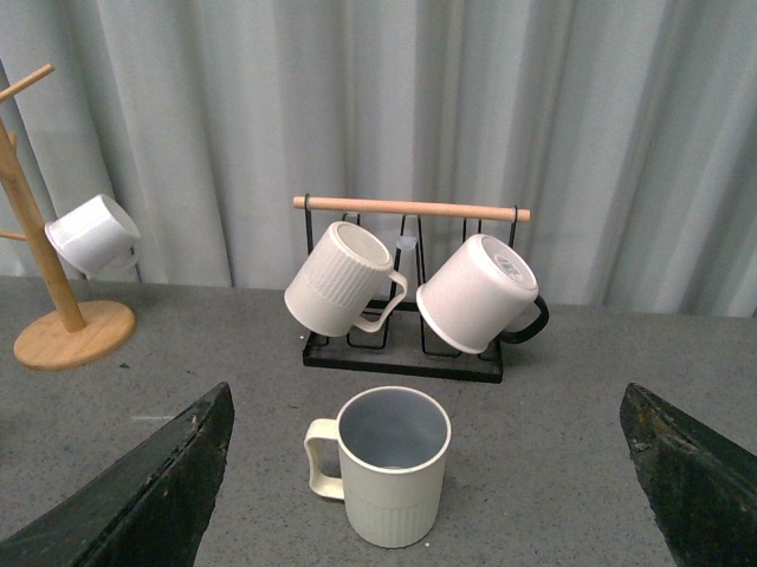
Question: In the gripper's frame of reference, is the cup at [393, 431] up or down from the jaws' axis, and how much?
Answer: Shift 9.3 in down.

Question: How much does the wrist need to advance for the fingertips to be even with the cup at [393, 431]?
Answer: About 8.3 in along the axis.

